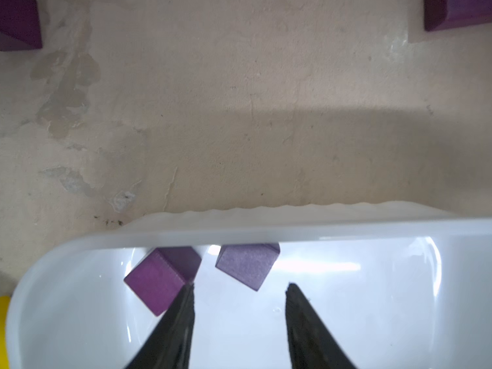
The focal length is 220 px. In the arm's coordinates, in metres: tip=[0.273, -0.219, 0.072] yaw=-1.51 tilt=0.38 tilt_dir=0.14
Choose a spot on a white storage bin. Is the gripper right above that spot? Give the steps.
White storage bin: pixel (311, 229)
Spot straight below the gripper: (243, 252)
Offset right in the picture ≈ 0.026 m
Offset up in the picture ≈ 0.030 m
Picture right, in the arm's axes = (cos(yaw), sin(yaw)) = (cos(-1.51), sin(-1.51)) = (0.061, -0.998)
Picture up, in the arm's axes = (-sin(yaw), cos(yaw)) = (0.998, 0.061)
Move = offset right × picture right + offset up × picture up = 0.026 × (0.061, -0.998) + 0.030 × (0.998, 0.061) = (0.032, -0.024) m
Target = tip + move = (0.273, -0.219) + (0.032, -0.024) = (0.305, -0.243) m
Length of the move = √(0.032² + (-0.024)²) = 0.040 m
Lined up (within 0.02 m)? 0.040 ≥ 0.02, so no
